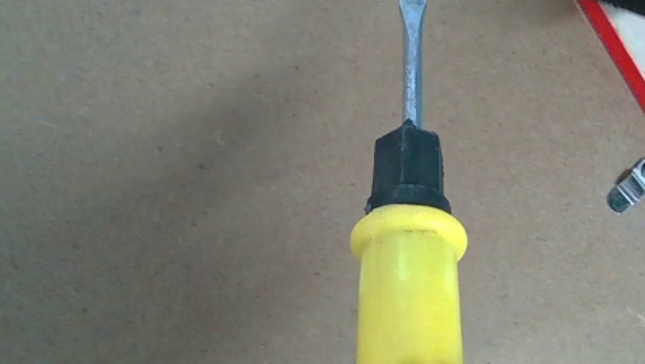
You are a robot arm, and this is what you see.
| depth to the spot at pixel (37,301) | 6in. |
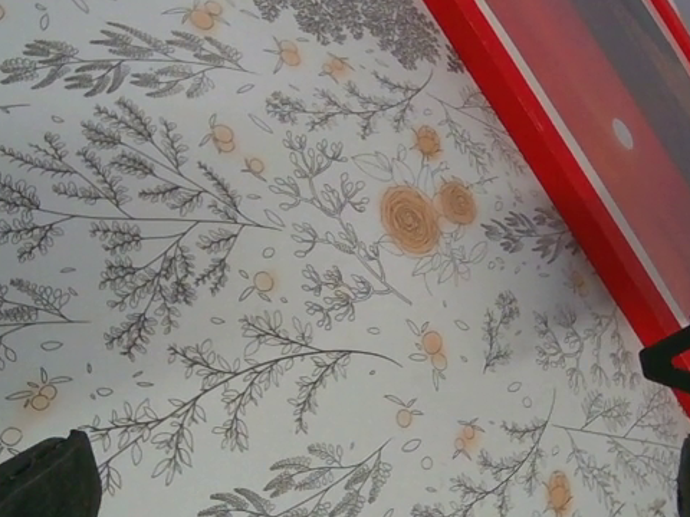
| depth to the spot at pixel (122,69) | 10in. |
